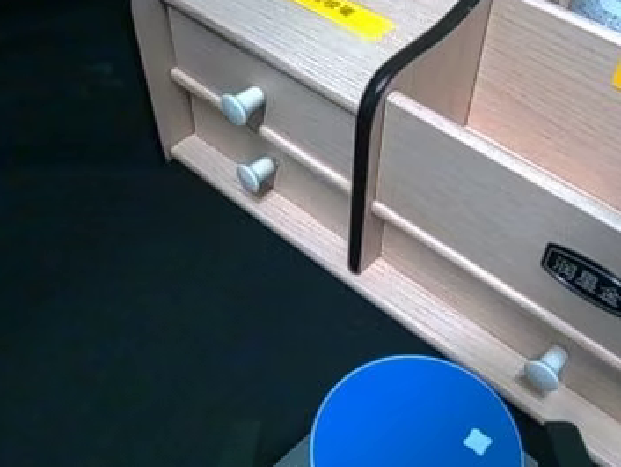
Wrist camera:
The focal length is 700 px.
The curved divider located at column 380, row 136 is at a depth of 21.9 cm.
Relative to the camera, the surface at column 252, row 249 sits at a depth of 28.4 cm.
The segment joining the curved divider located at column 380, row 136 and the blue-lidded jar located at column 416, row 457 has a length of 9.9 cm.
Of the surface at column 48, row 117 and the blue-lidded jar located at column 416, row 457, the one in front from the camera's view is the blue-lidded jar located at column 416, row 457.
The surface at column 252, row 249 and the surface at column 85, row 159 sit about 9.4 cm from each other.
